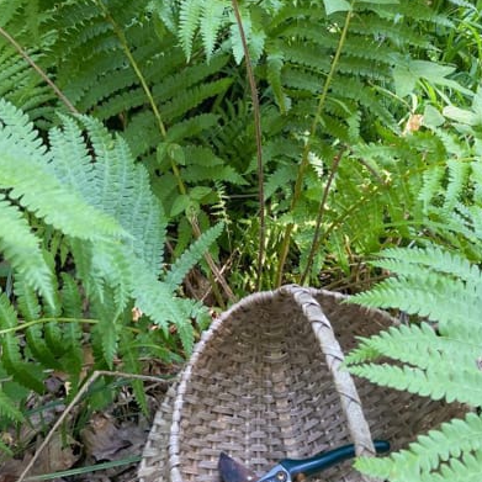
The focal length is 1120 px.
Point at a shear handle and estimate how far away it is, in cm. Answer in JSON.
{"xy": [327, 459], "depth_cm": 122.0}
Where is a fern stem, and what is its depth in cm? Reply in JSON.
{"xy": [159, 123], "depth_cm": 138.2}
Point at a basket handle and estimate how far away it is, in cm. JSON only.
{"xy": [343, 393], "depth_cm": 111.4}
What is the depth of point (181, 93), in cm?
139.6
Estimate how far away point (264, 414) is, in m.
1.329
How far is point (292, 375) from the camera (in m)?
1.354
